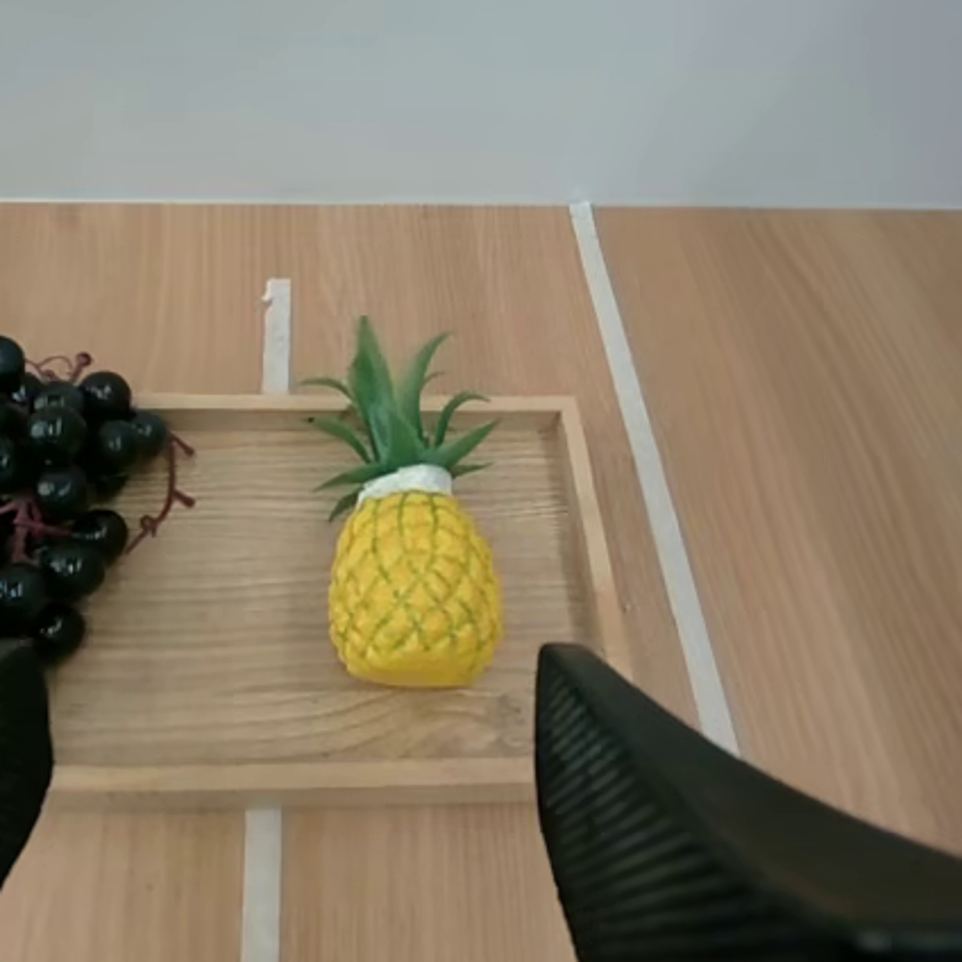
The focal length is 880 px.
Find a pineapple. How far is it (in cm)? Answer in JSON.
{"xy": [416, 586], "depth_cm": 27.5}
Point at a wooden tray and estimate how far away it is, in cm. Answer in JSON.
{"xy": [205, 693], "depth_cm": 31.0}
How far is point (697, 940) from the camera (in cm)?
6.8
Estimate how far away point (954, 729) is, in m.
0.325
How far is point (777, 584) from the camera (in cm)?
35.6
